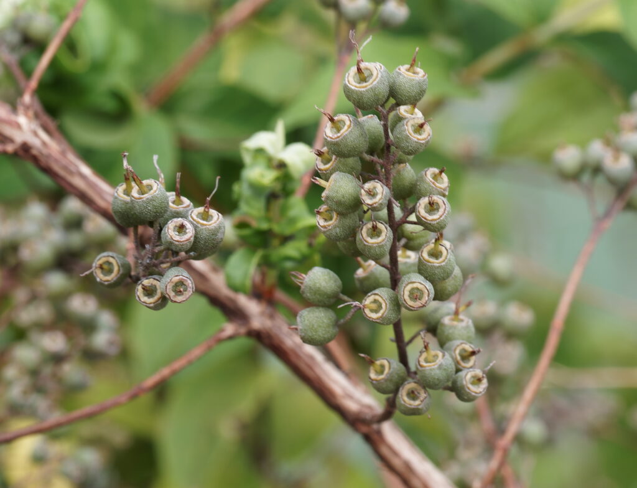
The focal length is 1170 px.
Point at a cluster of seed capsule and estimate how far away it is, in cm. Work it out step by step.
Pixel: (390, 236)
Edge pixels: (351, 37), (420, 411)
Apparent size = sqrt((420 - 351)^2 + (411 - 37)^2) = 380 px
Actual size: about 4.2 cm
Depth = focal length * actual size / apparent size = 1170 * 4.2 / 380 = 12.9 cm
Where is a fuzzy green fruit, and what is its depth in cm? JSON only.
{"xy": [367, 85], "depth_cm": 12.4}
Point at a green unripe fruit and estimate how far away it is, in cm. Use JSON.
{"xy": [206, 232], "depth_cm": 13.0}
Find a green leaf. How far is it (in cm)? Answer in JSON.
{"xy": [242, 269], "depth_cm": 15.7}
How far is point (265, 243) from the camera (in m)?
0.165
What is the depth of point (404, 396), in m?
0.134
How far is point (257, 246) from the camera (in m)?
0.164
